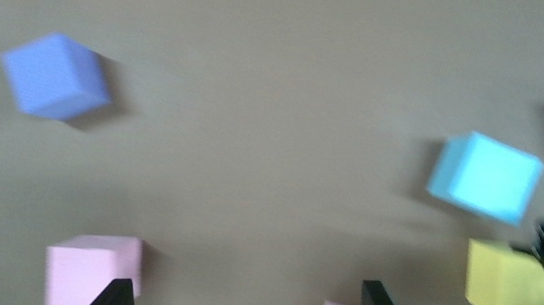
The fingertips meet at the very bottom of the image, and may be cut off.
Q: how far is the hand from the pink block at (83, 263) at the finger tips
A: 249mm
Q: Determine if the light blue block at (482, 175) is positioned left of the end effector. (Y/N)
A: N
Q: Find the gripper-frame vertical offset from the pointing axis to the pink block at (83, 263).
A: 53mm down
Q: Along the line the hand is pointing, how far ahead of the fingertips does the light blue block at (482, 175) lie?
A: 168mm
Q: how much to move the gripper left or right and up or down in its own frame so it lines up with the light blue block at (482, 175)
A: 190mm right, 30mm up
